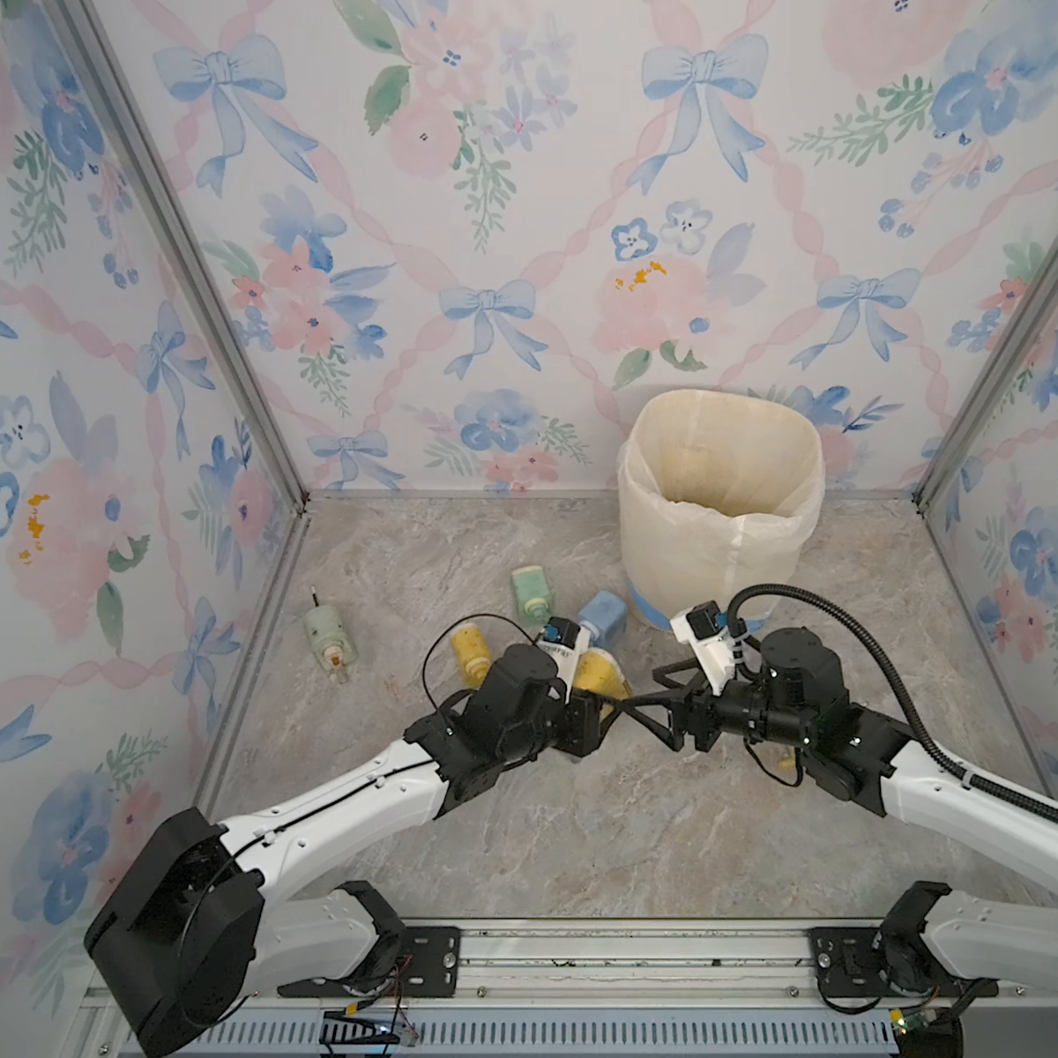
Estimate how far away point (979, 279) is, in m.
0.948
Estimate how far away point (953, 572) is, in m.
1.188
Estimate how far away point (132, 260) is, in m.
0.817
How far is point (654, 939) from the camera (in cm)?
79.1
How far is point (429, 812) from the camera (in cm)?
56.9
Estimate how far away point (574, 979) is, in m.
0.752
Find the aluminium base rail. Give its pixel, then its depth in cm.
(526, 987), 74.9 cm
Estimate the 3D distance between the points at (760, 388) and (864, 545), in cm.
33.6
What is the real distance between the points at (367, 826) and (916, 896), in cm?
57.0
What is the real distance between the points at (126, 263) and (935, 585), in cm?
126.1
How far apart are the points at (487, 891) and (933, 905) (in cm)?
49.3
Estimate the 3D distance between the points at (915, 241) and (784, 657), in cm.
66.4
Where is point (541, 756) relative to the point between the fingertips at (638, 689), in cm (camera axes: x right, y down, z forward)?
-11.0, 6.1, -5.6
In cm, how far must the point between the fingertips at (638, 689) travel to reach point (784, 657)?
20.2
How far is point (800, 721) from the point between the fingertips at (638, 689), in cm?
20.2
